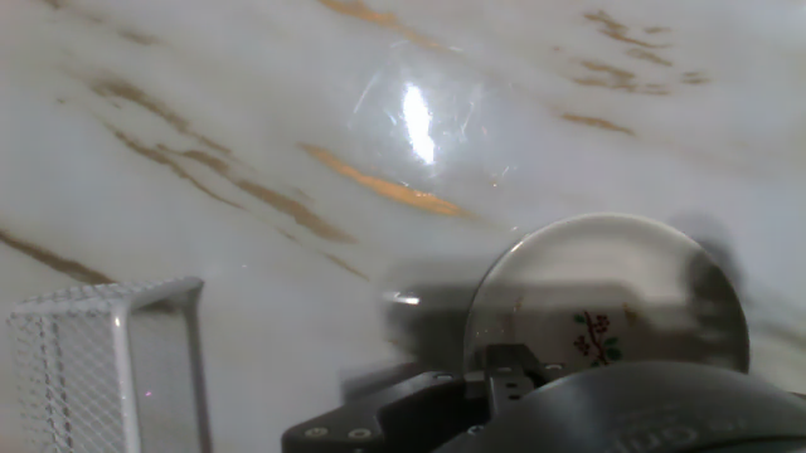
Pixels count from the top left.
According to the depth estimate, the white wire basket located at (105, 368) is 22.9 cm from the camera.
